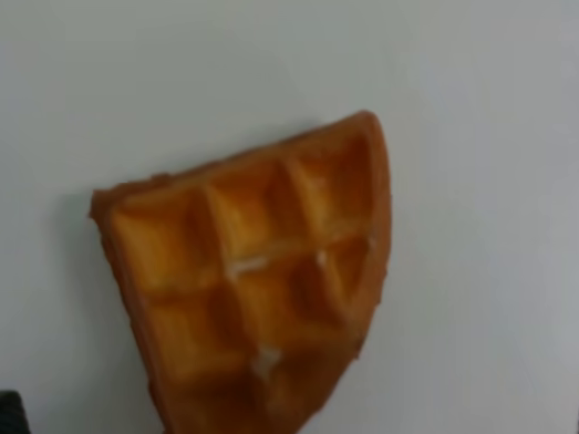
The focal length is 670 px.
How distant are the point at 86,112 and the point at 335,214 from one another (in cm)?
9.6

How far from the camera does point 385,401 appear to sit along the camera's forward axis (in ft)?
0.715

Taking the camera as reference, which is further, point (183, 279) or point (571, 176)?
point (571, 176)

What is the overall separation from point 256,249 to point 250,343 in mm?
24

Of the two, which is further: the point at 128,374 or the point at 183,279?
the point at 128,374

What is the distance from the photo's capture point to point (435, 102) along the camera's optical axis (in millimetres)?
232

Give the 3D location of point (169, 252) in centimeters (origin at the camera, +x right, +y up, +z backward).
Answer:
(-3.1, -0.9, -17.5)

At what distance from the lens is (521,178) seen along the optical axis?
231 millimetres

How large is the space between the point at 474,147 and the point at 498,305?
5.3 centimetres

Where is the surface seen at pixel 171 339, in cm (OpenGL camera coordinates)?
(-3.0, -3.1, -17.1)

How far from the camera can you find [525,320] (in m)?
0.225

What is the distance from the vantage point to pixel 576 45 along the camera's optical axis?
0.235 metres

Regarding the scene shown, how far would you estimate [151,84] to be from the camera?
0.226 m

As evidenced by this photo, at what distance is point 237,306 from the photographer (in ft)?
0.562

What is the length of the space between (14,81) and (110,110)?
0.032 meters

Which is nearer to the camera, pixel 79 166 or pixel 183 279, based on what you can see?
pixel 183 279

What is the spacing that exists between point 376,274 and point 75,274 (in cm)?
9.9

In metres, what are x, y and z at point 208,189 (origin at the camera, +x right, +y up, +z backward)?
(-0.021, 0.007, -0.173)

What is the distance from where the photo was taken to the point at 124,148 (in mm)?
221

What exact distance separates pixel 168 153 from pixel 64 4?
6.0 centimetres

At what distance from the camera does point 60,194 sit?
220 millimetres
